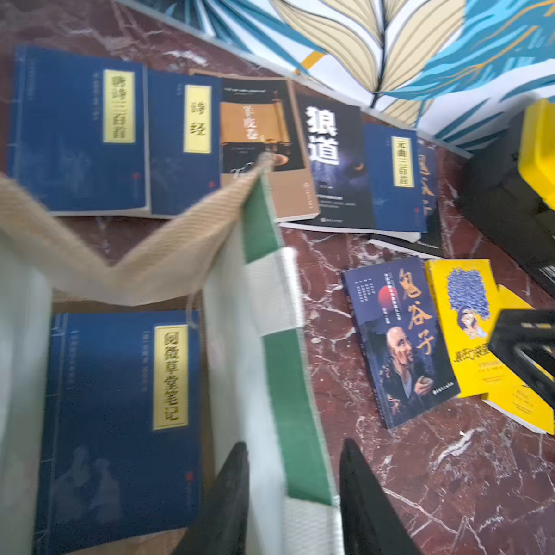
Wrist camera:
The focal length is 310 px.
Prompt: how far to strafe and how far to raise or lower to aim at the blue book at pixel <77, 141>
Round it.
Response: 23cm to the left and 6cm up, roughly.

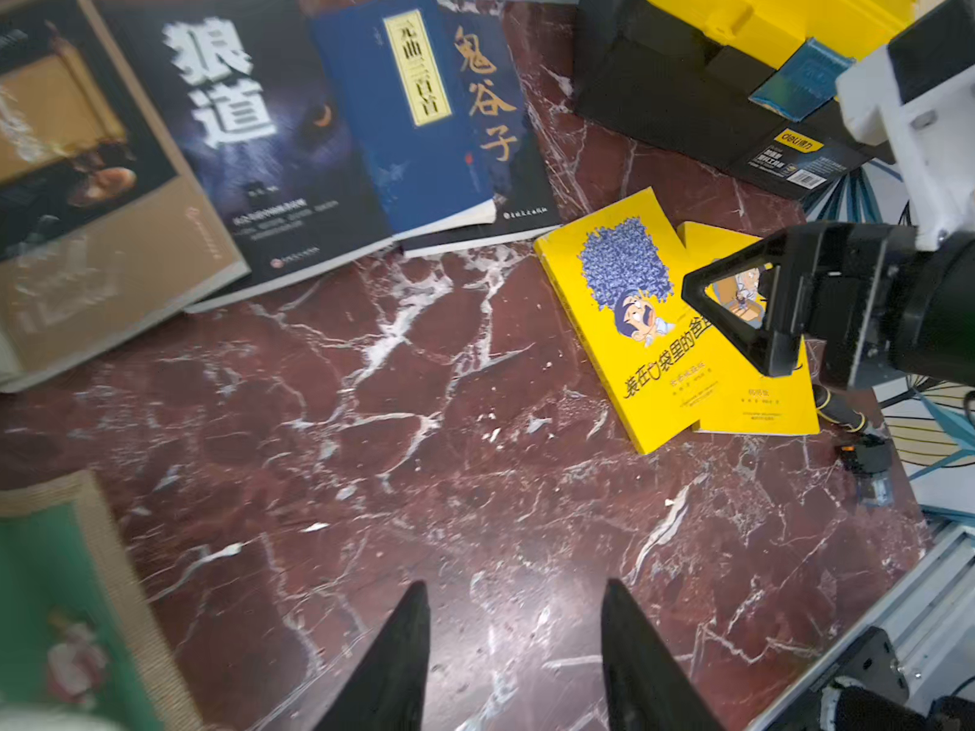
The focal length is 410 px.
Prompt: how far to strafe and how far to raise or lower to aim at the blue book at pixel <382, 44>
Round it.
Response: 11cm to the left and 16cm up, roughly.

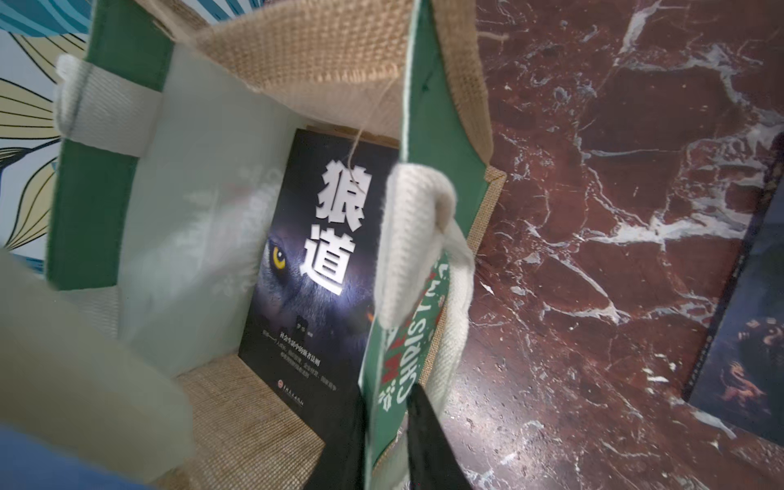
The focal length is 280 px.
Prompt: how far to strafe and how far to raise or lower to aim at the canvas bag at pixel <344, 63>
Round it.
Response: 1cm to the left and 10cm up, roughly.

